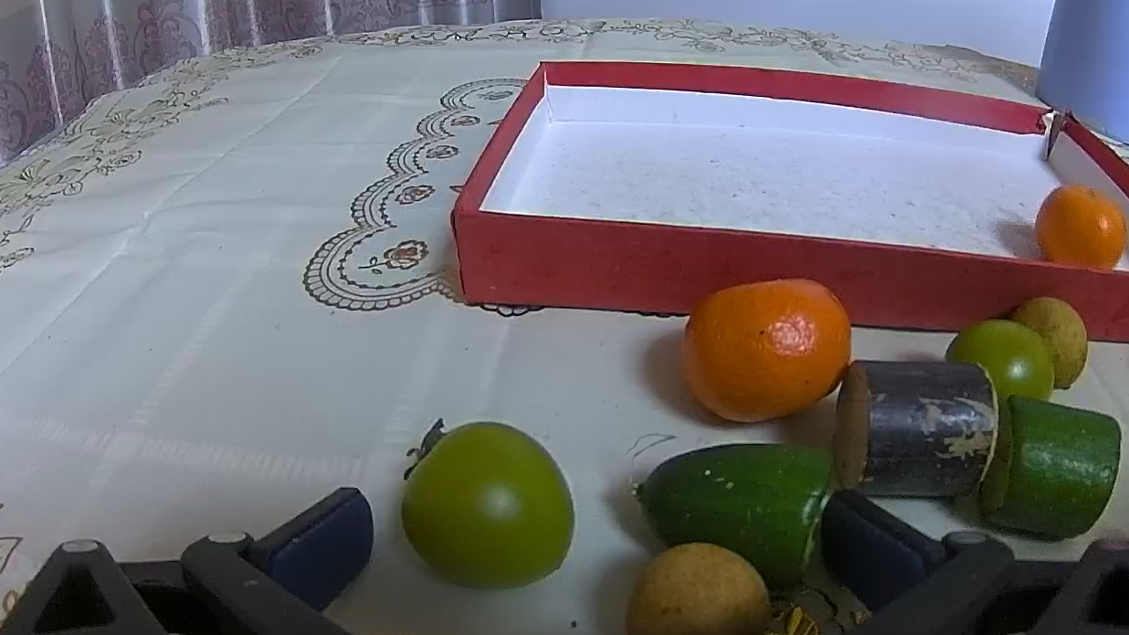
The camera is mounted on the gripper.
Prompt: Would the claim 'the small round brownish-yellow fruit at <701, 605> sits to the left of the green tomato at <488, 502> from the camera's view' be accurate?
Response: no

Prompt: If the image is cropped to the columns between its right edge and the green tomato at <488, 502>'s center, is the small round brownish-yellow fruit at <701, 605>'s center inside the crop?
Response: yes

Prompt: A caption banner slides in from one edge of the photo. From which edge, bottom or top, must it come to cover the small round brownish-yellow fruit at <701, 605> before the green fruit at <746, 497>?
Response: bottom

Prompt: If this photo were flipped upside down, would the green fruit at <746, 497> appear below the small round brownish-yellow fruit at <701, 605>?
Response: yes

